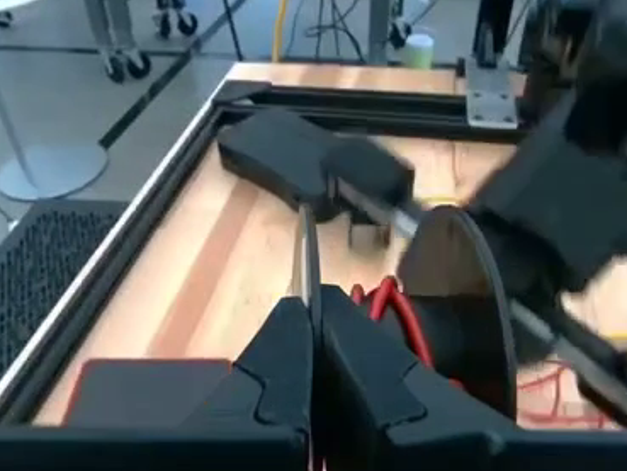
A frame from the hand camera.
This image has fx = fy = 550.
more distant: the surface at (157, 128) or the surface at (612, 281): the surface at (157, 128)
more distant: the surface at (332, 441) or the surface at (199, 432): the surface at (332, 441)
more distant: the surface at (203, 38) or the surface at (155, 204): the surface at (203, 38)
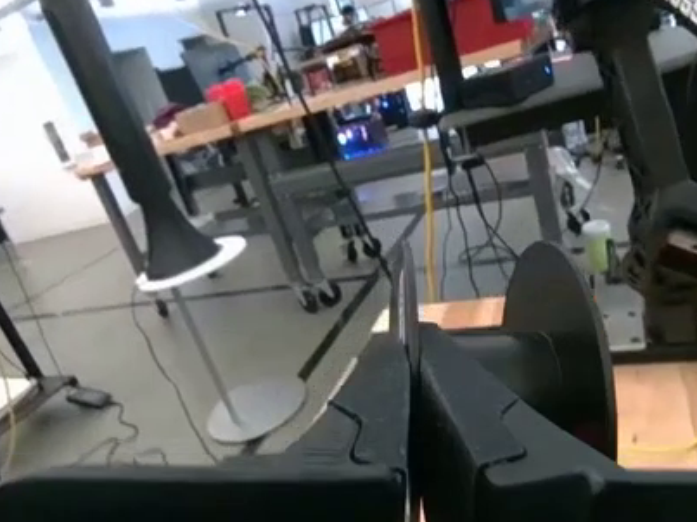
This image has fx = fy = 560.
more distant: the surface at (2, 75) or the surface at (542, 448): the surface at (2, 75)
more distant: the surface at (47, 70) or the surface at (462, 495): the surface at (47, 70)
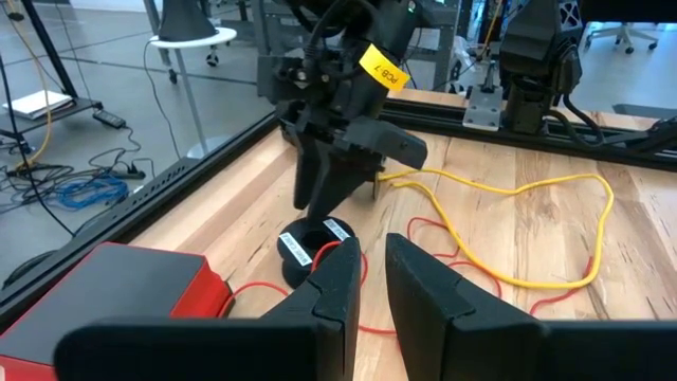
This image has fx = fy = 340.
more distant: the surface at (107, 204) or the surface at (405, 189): the surface at (107, 204)
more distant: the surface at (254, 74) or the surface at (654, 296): the surface at (254, 74)
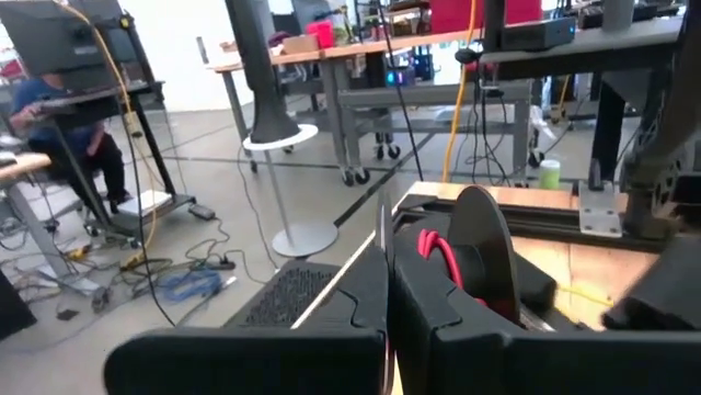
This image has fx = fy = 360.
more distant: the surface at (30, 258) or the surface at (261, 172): the surface at (261, 172)
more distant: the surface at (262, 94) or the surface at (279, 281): the surface at (262, 94)
